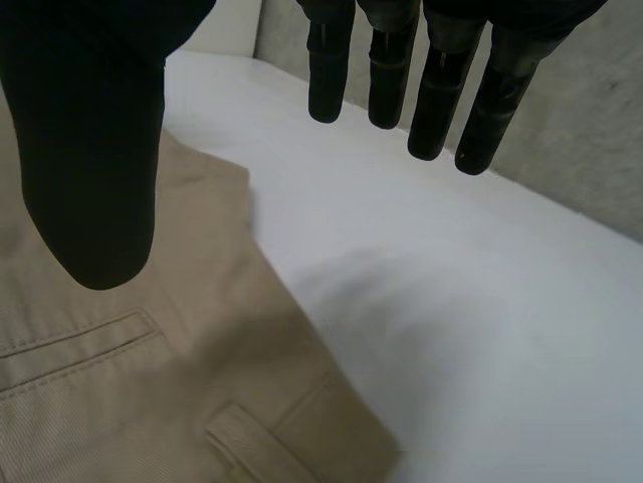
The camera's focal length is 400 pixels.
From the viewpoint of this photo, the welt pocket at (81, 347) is 0.168 m away.
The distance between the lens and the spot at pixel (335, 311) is 0.228 m.
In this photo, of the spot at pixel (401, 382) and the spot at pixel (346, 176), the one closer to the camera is the spot at pixel (401, 382).
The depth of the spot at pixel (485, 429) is 0.184 m.
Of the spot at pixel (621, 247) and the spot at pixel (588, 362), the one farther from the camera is the spot at pixel (621, 247).
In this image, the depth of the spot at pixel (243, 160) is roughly 0.389 m.
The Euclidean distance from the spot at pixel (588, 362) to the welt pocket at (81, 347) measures 0.281 m.
